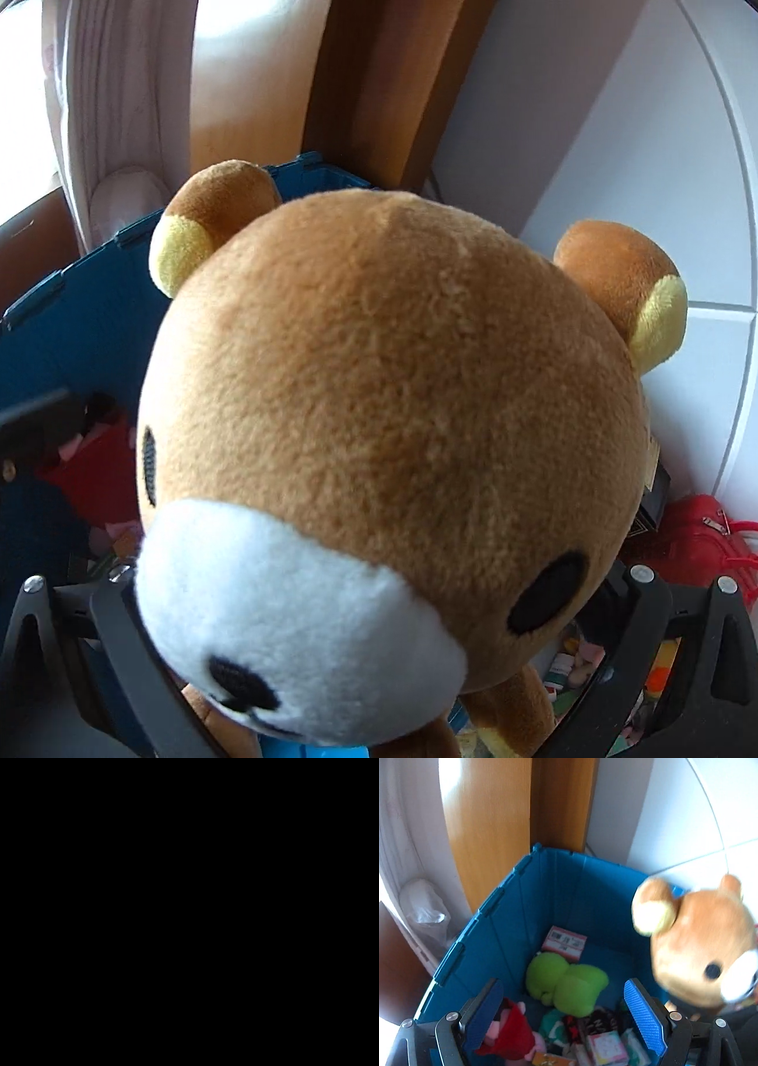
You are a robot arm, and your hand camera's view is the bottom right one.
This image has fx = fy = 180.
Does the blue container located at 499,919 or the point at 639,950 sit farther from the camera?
point at 639,950

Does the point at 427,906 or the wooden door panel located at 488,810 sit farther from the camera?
point at 427,906

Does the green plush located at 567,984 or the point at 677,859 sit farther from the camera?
point at 677,859

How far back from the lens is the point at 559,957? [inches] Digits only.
17

